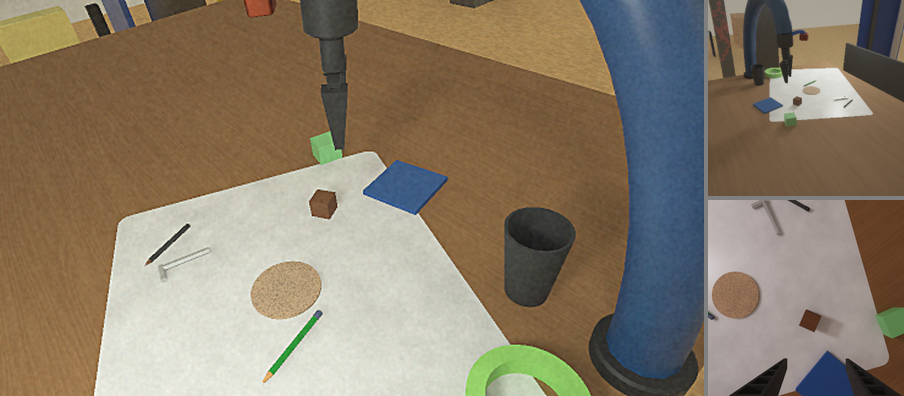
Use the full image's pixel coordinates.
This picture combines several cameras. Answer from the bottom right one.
Measured at the fingertips, my distance to the block near (x=894, y=322) is 16.3 centimetres.
For alignment with the tile near (x=827, y=386), the direction of travel is right.
In the pointing direction, the distance still to close between the jaws and the tile near (x=827, y=386) is 11.0 centimetres.
Seen from the wrist camera, the cube near (x=810, y=320) sits off the gripper axis vertically, at 3.3 centimetres up.
Of the coaster and the hex key, the fingertips are closer to the coaster.
The forward offset of the cube near (x=810, y=320) from the gripper's fingertips along the tool axis is 9.5 centimetres.
